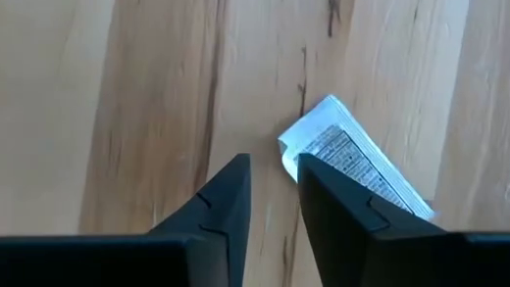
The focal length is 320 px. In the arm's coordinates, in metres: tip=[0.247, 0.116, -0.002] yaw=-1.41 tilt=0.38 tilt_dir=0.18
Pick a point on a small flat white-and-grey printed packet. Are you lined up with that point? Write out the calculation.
Small flat white-and-grey printed packet: at (351, 159)
Going straight down, the gripper lands at: (278, 162)
Gap right in the image ≈ 0.026 m
Gap up in the image ≈ 0.002 m
Image right, in the arm's axes = (cos(yaw), sin(yaw)) = (cos(-1.41), sin(-1.41)) = (0.160, -0.987)
Image up, in the arm's axes = (-sin(yaw), cos(yaw)) = (0.987, 0.160)
Move = gap right * image right + gap up * image up = 0.026 * (0.160, -0.987) + 0.002 * (0.987, 0.160) = (0.006, -0.025) m
Target = tip + move = (0.247, 0.116) + (0.006, -0.025) = (0.253, 0.091) m
Length of the move = sqrt(0.006^2 + (-0.025)^2) = 0.026 m
Lined up (within 0.02 m)? 0.026 >= 0.02, so no
